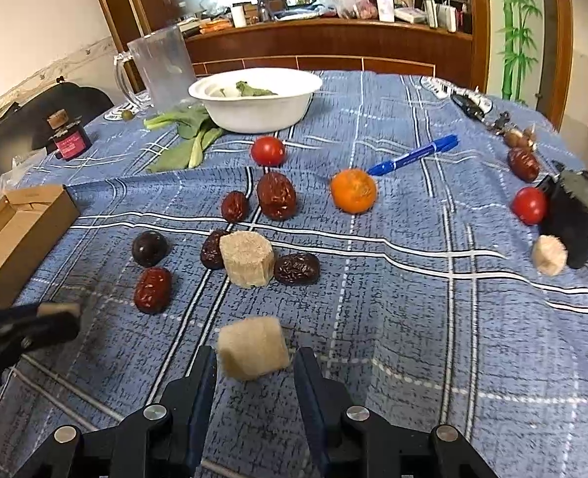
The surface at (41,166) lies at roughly 16 inches from the camera.
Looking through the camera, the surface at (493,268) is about 6 inches away.
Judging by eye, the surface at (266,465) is 4 inches from the camera.
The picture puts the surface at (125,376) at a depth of 6 inches.
